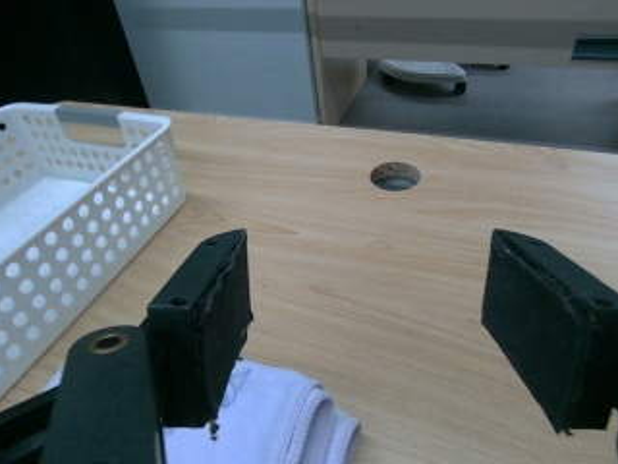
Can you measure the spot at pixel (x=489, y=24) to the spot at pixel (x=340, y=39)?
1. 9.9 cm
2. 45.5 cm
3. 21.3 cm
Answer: 2.
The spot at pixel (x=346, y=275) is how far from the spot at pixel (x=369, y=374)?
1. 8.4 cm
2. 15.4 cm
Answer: 1.
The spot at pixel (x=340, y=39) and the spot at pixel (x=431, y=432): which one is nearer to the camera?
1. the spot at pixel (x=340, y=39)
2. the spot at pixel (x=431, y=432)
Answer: 2.
